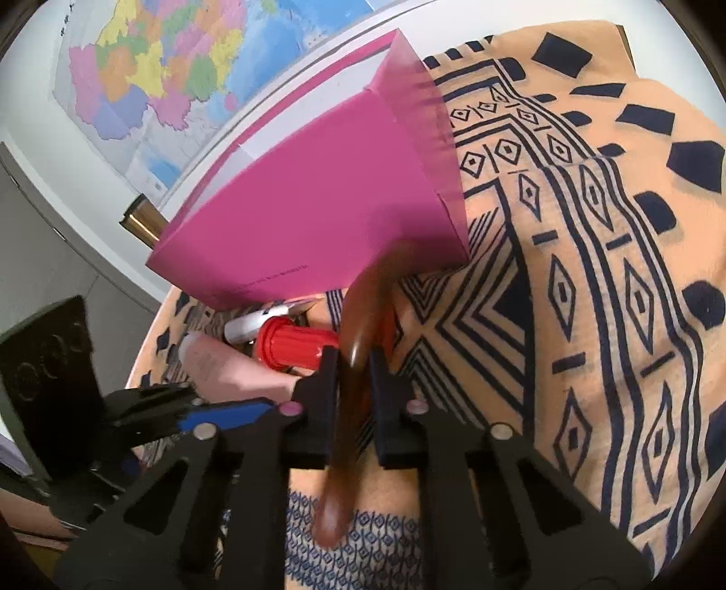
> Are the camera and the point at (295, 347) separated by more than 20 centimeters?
No
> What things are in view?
Box, patterned cloth, map, curved brown object, red object, gripper
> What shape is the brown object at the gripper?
Long, thin and curved
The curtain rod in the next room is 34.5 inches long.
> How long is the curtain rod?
The curtain rod is 34.5 inches long.
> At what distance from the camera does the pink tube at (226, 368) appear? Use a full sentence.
The distance from the camera to the pink tube at (226, 368) is 18.7 centimeters.
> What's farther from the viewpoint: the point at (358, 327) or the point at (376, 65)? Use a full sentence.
For the point at (358, 327) versus the point at (376, 65), the deeper object is the point at (376, 65).
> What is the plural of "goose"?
Geese
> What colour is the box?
Pink
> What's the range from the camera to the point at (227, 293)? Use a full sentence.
Seen from the camera, the point at (227, 293) lies at a depth of 24.8 centimeters.
